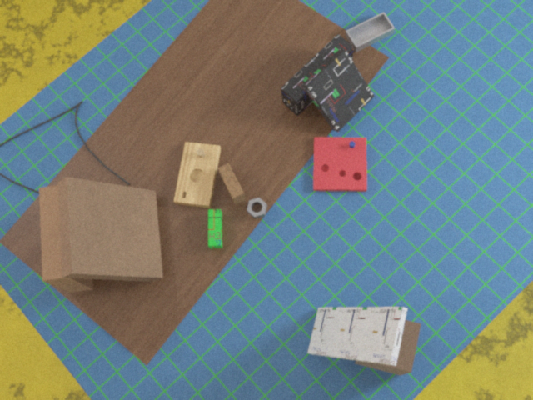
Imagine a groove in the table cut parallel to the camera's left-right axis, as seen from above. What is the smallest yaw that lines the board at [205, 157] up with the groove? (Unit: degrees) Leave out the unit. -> 82
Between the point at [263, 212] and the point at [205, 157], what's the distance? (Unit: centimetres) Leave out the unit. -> 12.2
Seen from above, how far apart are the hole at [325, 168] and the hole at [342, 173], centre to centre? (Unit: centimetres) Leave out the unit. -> 2.6
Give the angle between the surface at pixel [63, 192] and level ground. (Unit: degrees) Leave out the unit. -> 39
